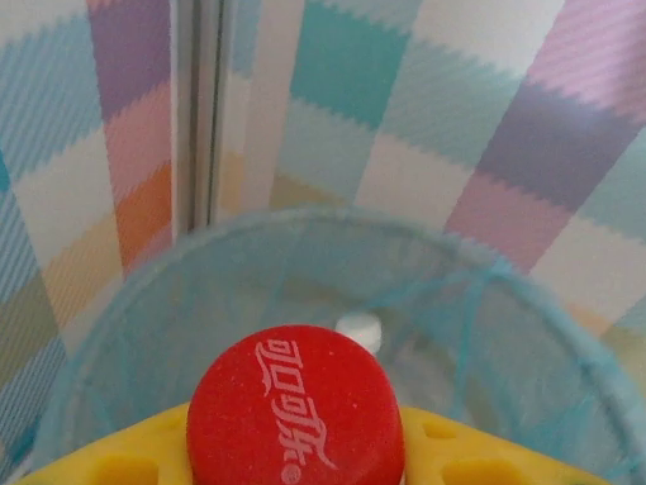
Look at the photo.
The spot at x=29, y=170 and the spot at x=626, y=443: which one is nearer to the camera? Weighing the spot at x=29, y=170 against the spot at x=626, y=443 for camera distance, the nearer is the spot at x=626, y=443.
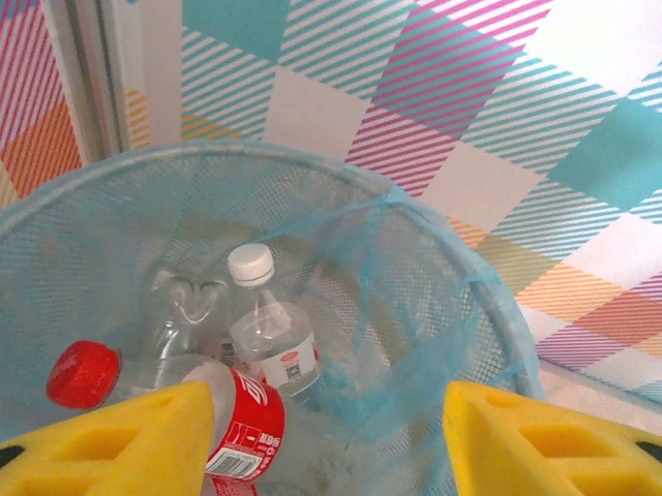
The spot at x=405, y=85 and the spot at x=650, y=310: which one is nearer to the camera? Weighing the spot at x=405, y=85 against the spot at x=650, y=310 for camera distance, the nearer is the spot at x=405, y=85.
